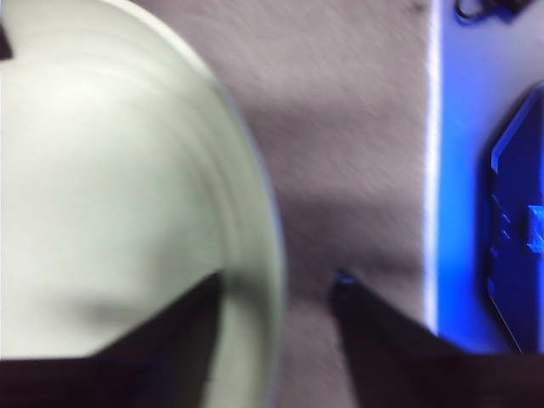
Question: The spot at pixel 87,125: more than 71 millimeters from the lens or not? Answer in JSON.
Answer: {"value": true}

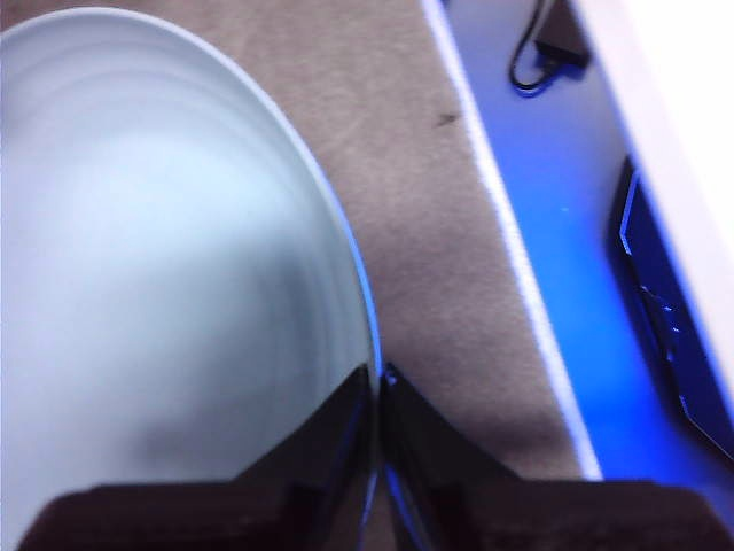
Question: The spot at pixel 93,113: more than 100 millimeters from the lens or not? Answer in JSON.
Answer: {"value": true}

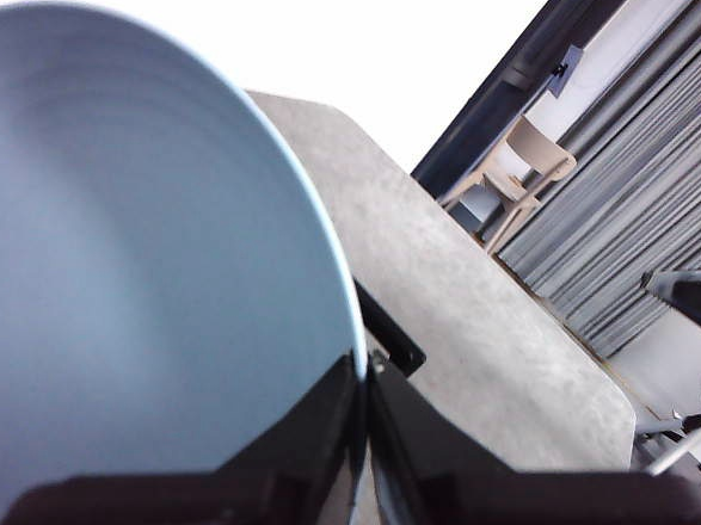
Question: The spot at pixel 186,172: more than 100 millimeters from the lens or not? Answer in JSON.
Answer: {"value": true}

